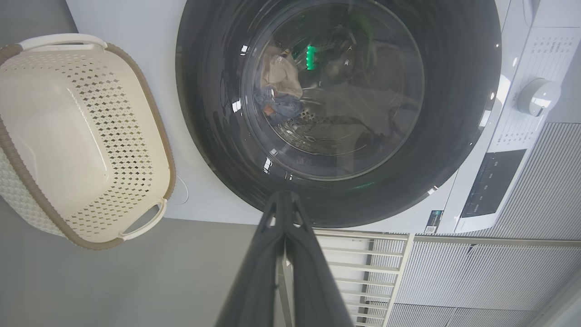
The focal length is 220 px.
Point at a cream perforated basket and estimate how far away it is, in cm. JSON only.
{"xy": [87, 175], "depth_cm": 40.8}
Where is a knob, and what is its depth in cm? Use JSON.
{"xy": [535, 105], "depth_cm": 29.9}
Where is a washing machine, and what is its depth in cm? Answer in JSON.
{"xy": [368, 105], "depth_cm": 35.7}
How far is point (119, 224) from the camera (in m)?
0.360
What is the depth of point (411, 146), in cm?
34.5
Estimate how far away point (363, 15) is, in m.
0.310
